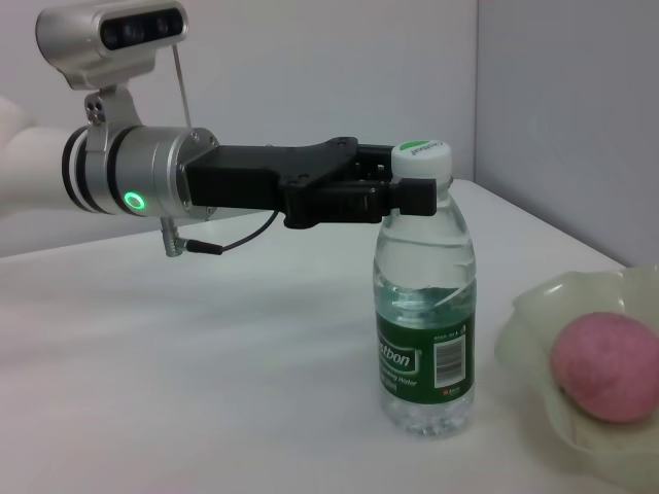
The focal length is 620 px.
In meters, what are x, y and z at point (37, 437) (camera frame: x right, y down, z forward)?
(-0.195, 0.124, 0.410)

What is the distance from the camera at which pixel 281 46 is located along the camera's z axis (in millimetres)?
715

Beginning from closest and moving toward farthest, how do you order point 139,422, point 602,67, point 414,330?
point 414,330
point 139,422
point 602,67

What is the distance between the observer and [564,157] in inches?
25.44

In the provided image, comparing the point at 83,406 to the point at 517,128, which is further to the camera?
the point at 517,128

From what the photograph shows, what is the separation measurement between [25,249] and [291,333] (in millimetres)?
379

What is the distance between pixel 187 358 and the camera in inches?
18.97

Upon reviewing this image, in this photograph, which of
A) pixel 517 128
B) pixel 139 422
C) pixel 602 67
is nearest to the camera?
pixel 139 422

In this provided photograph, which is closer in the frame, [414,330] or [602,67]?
[414,330]

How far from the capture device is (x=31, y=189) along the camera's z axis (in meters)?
0.38

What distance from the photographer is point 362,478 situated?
1.174 feet

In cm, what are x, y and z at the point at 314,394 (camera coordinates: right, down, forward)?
(-1.5, 10.1, 42.9)

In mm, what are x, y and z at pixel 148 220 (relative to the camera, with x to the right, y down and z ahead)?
(-225, -33, 752)

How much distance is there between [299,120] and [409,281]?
0.46m

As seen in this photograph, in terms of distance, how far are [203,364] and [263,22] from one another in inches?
16.09

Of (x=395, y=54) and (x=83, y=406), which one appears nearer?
(x=83, y=406)

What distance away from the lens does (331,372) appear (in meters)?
0.45

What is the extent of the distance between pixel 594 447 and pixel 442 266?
0.14 m

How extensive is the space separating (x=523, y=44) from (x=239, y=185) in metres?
0.46

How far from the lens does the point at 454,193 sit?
773mm

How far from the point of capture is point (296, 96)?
0.74 m

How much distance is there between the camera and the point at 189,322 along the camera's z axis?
0.53 meters

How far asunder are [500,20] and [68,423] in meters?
0.60
